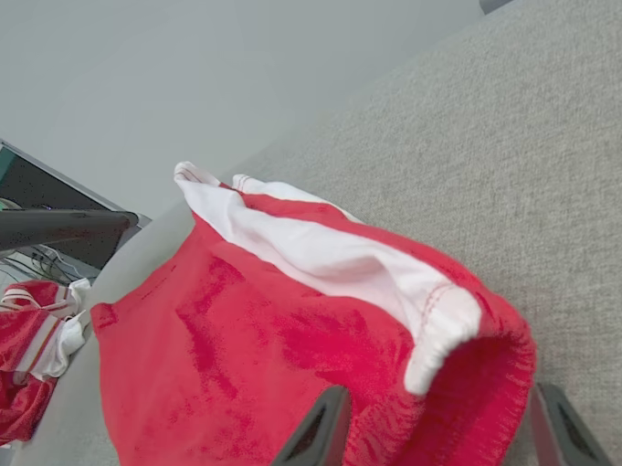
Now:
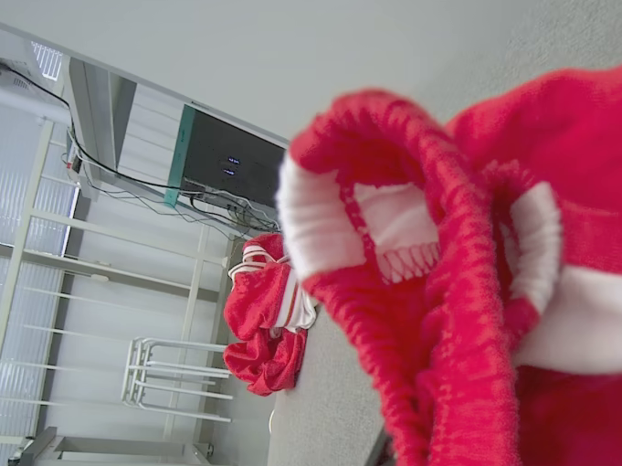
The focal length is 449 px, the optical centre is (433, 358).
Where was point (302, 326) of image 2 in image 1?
[51, 374]
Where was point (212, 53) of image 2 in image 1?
[35, 105]
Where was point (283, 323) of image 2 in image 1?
[27, 368]
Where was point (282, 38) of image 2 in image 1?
[113, 111]
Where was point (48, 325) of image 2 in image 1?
out of view
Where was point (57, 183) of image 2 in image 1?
out of view
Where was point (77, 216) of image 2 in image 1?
out of view
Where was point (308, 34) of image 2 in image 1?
[139, 114]
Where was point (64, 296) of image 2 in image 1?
out of view
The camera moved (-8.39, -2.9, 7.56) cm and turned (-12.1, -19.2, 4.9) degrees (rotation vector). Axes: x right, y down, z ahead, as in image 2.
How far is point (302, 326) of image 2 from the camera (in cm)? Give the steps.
Match in image 1: (51, 374)
Lens distortion: too large to triangulate
Depth ≈ 45.5 cm
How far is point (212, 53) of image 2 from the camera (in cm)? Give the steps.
Match in image 1: (35, 105)
Lens distortion: too large to triangulate
Depth ≈ 77.9 cm
